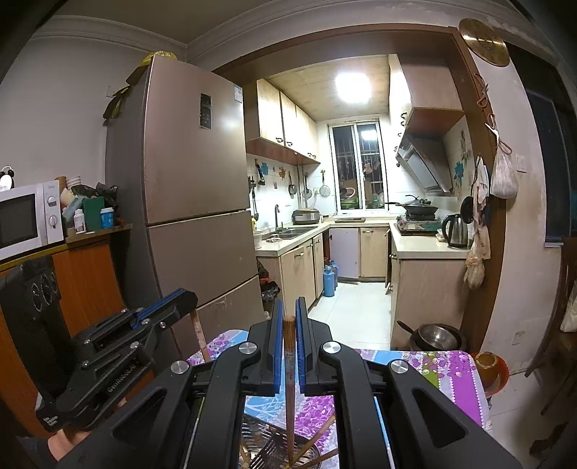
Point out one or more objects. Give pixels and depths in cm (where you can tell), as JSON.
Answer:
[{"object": "patterned chopstick", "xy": [289, 368]}, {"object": "floral-clothed counter", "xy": [443, 368], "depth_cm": 37.7}, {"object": "round metal holder", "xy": [310, 452]}]

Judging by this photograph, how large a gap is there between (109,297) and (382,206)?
3.26 metres

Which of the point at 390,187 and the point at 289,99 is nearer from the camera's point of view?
the point at 289,99

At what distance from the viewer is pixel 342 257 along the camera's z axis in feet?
9.26

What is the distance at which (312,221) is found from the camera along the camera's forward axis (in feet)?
9.68

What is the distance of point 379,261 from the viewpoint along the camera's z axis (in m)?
2.62

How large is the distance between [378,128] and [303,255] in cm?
230.7

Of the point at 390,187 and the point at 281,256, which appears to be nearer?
the point at 281,256

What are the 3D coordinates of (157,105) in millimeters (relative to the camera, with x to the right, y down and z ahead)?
(-469, -506, 582)

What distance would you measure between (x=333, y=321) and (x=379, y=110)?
2.73 m

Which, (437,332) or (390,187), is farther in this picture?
(390,187)

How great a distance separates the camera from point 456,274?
1.06 metres

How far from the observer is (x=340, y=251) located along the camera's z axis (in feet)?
9.24

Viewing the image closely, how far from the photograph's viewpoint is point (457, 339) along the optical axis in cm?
97.7

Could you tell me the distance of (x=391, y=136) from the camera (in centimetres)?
263.4

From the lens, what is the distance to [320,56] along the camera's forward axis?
39.89 inches

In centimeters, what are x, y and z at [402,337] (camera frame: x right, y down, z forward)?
(78.6, 62.2, 127.9)

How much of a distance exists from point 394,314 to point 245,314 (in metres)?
0.99
